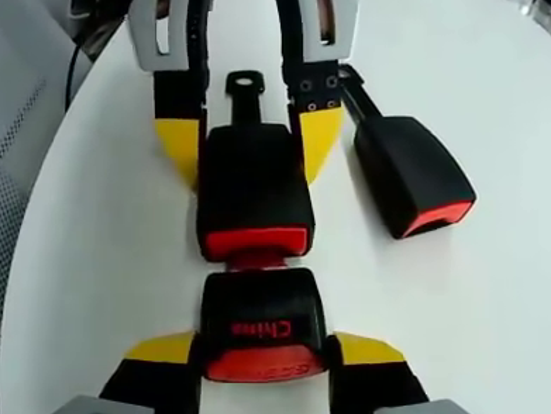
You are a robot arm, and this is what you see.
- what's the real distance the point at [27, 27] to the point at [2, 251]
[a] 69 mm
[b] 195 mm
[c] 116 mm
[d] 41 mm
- b
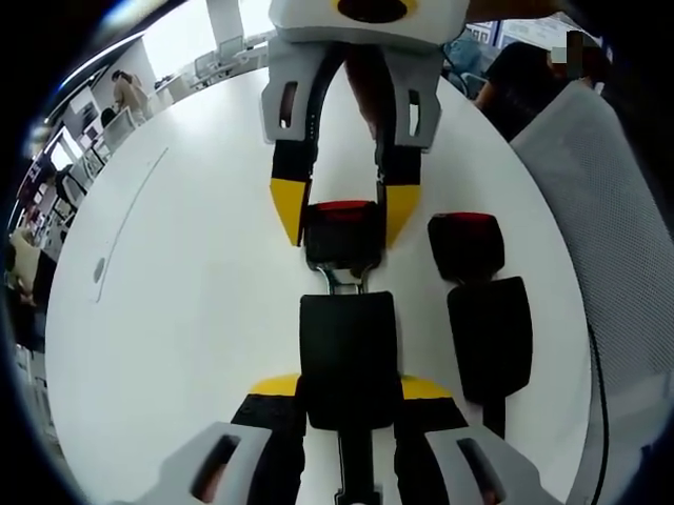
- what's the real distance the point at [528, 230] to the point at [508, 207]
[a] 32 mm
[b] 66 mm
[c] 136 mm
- a
